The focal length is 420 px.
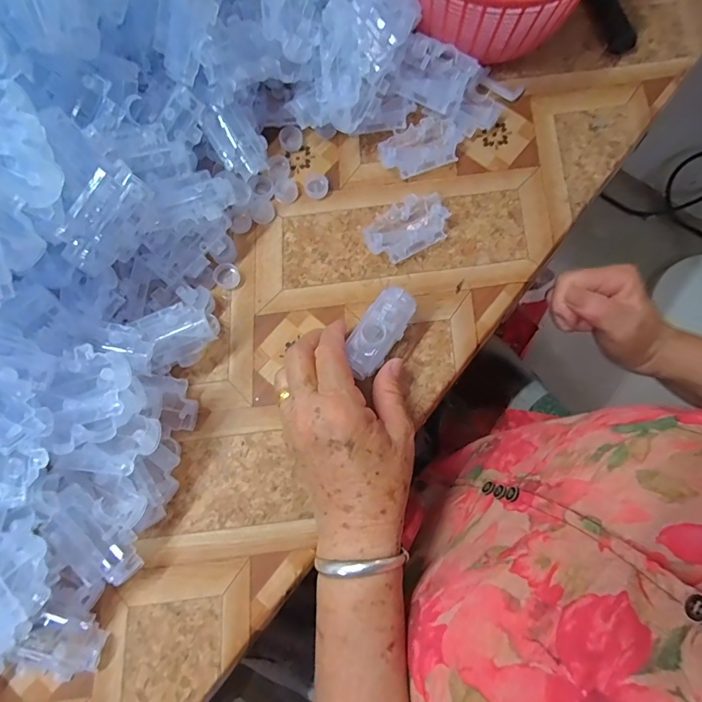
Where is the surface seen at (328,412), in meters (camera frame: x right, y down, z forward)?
(-0.014, 0.038, 0.249)

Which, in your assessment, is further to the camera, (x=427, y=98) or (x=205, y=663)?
(x=427, y=98)

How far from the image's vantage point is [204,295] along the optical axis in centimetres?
32.4

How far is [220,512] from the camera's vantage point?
28.9cm

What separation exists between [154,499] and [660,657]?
0.899 ft

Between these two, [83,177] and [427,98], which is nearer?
[83,177]

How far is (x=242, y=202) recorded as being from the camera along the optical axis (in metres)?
0.357

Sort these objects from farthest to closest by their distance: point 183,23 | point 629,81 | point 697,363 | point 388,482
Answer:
point 629,81, point 697,363, point 183,23, point 388,482

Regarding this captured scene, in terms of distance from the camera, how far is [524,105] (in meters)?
0.409

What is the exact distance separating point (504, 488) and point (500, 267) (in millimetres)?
176

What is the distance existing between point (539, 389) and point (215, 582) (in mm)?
390

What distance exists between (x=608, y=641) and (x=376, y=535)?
117mm

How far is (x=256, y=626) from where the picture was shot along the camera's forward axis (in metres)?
0.268

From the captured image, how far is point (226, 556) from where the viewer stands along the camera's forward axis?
0.282 metres

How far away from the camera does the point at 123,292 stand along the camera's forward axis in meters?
0.308

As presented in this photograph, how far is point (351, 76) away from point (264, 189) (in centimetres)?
11.0

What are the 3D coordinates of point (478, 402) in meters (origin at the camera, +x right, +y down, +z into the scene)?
(0.143, 0.060, 0.482)

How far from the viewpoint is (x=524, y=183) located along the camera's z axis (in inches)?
15.06

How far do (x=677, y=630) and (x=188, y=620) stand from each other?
27.1cm

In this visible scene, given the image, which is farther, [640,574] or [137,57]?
[137,57]

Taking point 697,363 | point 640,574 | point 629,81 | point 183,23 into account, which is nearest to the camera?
point 640,574

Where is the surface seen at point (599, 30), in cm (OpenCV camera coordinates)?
(23.3, -30.2, 43.3)

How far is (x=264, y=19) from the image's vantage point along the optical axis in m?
0.327
